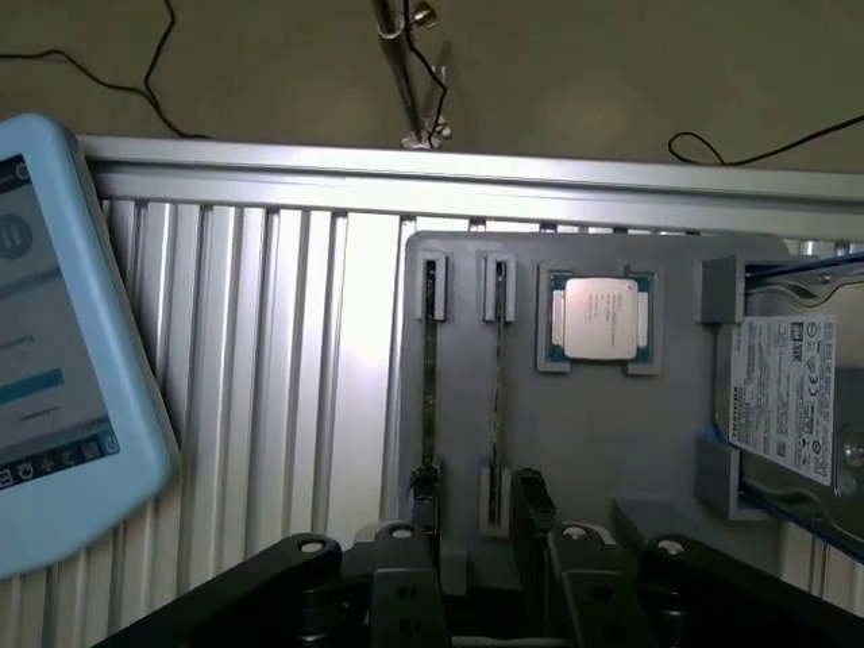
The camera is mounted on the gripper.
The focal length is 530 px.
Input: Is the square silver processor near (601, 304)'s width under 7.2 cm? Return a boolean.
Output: true
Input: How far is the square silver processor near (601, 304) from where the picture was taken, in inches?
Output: It's about 10.8 in away.
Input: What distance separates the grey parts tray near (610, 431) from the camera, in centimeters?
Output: Somewhere near 28.6 cm.
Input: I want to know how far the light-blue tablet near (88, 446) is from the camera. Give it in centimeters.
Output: Close to 27.4 cm.
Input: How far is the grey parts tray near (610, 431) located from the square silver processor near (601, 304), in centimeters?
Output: Roughly 7.0 cm in a straight line.
